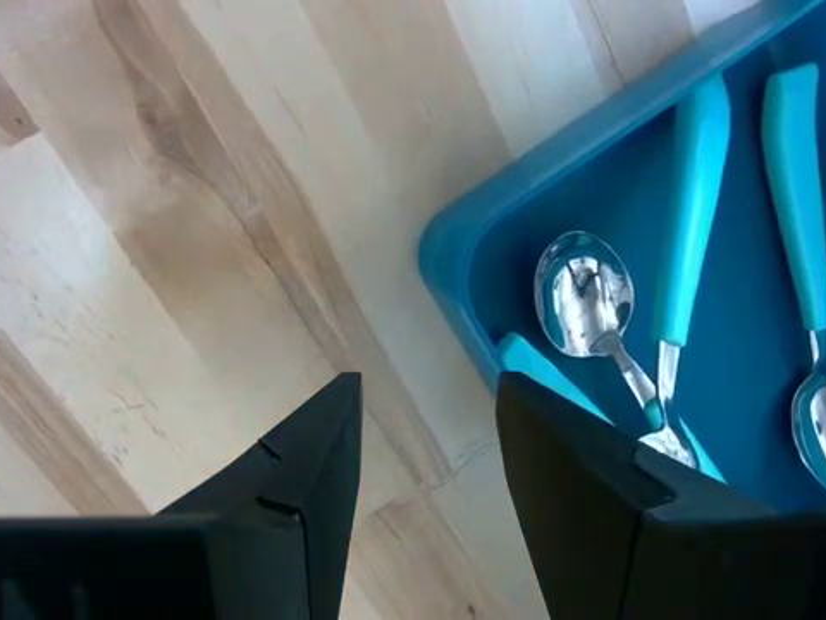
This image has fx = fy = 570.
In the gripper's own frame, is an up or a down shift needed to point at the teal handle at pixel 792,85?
Move the gripper up.
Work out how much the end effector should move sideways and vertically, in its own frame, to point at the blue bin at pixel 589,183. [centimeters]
It's 6.4 centimeters right and 2.5 centimeters up.
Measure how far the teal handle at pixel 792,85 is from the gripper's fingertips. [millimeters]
Estimated at 203 millimeters.
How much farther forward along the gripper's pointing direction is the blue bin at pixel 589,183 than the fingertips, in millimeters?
That'd be 119 millimeters.
